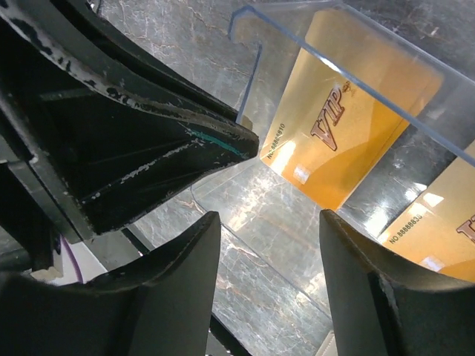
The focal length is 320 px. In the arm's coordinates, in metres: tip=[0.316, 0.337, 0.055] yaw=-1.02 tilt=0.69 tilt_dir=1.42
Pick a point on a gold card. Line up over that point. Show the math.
Gold card: pixel (335, 130)
Spot straight below the gripper: (310, 182)
Offset right in the image: about 0.013 m
Offset up in the image: about 0.032 m
Image right, in the arm's axes = (cos(yaw), sin(yaw)) = (cos(-1.02), sin(-1.02)) = (0.523, -0.852)
Image up, in the arm's axes = (-sin(yaw), cos(yaw)) = (0.852, 0.523)
Move = offset right * image right + offset up * image up = 0.013 * (0.523, -0.852) + 0.032 * (0.852, 0.523) = (0.034, 0.006) m
Goal = tip + move = (0.316, 0.337) + (0.034, 0.006) = (0.350, 0.343) m
Length of the move = sqrt(0.034^2 + 0.006^2) = 0.035 m
Already lined up (within 0.02 m)? 0.035 >= 0.02, so no
